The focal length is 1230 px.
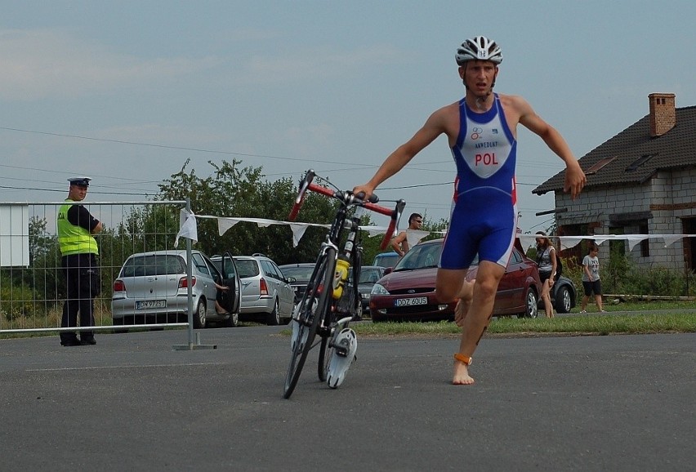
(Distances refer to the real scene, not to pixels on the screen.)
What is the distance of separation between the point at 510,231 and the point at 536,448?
2528mm

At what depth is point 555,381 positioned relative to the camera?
8039 millimetres

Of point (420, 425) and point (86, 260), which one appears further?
point (86, 260)

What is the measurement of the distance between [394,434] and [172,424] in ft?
4.27

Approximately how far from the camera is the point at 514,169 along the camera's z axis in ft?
26.1

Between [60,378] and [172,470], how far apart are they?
4252 mm

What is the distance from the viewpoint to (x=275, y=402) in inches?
289

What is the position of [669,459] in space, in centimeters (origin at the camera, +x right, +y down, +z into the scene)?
(142, 99, 543)

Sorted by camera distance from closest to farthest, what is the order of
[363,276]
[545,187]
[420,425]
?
[420,425] → [363,276] → [545,187]

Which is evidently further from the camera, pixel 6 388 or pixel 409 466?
pixel 6 388

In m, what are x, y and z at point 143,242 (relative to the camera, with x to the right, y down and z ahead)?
(-2.41, 0.08, 14.41)

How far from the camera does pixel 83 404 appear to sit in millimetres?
7551

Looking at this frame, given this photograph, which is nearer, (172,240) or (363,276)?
(172,240)

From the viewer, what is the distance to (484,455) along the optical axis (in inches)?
218

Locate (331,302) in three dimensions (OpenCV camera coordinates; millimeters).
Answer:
(-106, 420, 7734)

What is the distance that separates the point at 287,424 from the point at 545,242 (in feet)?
63.5

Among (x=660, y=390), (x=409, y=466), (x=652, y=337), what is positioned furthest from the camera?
(x=652, y=337)

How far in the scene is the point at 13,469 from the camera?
18.1 ft

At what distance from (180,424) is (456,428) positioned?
1.50m

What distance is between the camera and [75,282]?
1442cm

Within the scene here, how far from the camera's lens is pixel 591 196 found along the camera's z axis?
5366cm

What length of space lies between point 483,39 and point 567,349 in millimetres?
4277

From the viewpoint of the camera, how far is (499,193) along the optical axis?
7.88m
